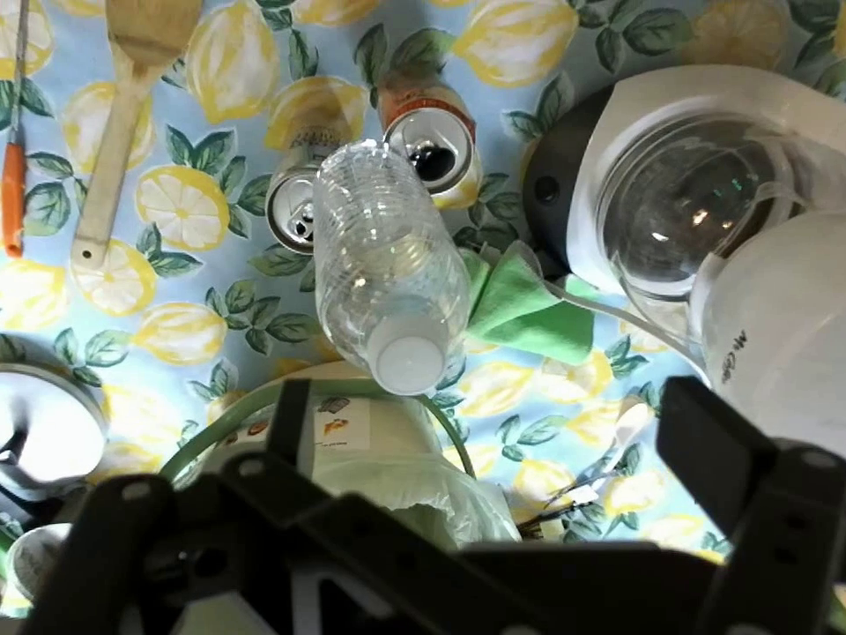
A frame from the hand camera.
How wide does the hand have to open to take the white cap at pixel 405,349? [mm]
27 millimeters
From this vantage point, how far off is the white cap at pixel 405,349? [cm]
21.8 centimeters
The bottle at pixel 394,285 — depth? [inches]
9.4 inches
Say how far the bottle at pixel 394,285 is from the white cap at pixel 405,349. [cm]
3.1 centimeters
